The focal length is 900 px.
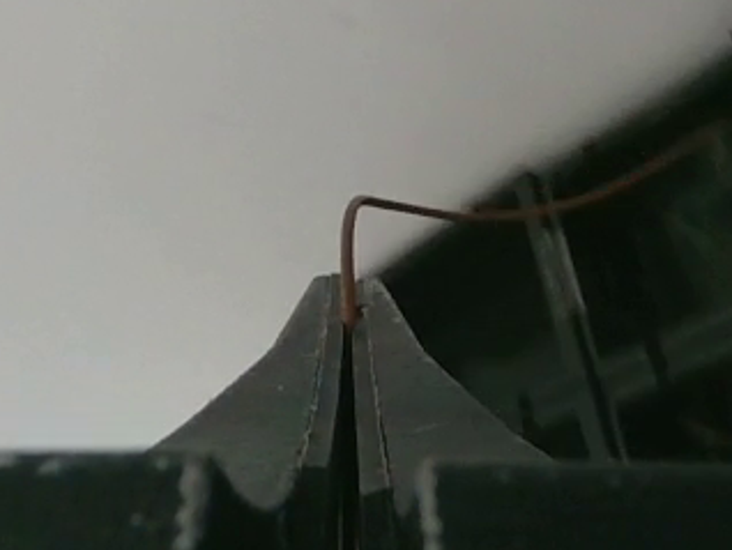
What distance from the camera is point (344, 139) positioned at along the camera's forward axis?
0.438 m

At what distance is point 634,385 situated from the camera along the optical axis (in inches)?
14.84

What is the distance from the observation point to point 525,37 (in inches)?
15.99

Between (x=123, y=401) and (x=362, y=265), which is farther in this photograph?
(x=123, y=401)

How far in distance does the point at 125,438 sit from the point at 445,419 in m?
0.569

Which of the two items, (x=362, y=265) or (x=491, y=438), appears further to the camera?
(x=362, y=265)

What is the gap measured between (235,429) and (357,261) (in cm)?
43.1

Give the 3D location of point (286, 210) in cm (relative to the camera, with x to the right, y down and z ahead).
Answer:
(-4.2, -3.4, 47.1)

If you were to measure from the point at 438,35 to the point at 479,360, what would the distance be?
0.625 ft

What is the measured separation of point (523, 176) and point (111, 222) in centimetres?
21.0

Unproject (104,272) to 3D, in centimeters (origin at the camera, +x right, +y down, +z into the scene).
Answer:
(-14.1, -0.2, 48.6)

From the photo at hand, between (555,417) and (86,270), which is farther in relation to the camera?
(86,270)

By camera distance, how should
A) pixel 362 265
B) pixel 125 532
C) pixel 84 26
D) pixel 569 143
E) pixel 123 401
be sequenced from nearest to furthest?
pixel 125 532 < pixel 84 26 < pixel 569 143 < pixel 362 265 < pixel 123 401

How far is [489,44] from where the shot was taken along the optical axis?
40.6 cm

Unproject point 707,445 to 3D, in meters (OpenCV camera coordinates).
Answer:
(0.141, 0.070, 0.378)

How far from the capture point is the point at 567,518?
0.110 feet

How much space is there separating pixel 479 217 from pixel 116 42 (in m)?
0.205

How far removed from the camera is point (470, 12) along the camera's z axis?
1.280ft

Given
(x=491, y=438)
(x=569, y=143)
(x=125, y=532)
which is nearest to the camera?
(x=125, y=532)

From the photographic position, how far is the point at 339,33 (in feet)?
1.272

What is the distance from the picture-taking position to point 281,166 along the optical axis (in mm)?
446

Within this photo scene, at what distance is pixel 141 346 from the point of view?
1.783 ft

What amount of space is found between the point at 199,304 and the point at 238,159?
116 millimetres
